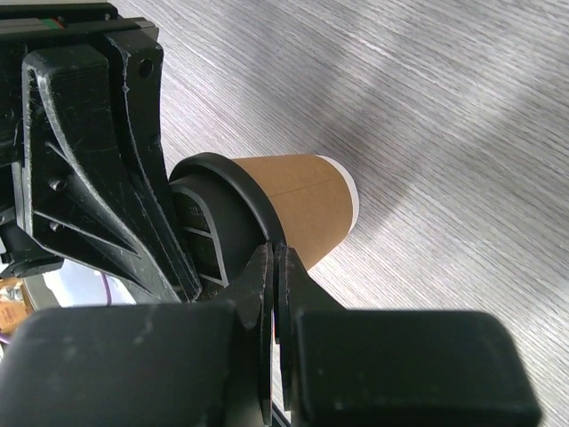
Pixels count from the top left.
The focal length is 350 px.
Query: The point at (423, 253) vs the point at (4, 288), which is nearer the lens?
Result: The point at (423, 253).
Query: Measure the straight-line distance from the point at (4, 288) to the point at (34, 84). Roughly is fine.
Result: Approx. 3.81 m.
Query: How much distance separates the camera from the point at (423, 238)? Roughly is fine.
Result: Approx. 0.20 m.
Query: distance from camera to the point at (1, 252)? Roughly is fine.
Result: Approx. 0.42 m.
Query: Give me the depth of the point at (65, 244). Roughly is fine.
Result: Approx. 0.17 m.
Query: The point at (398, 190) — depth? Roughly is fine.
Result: Approx. 0.20 m.
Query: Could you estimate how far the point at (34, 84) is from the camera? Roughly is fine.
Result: Approx. 0.11 m.
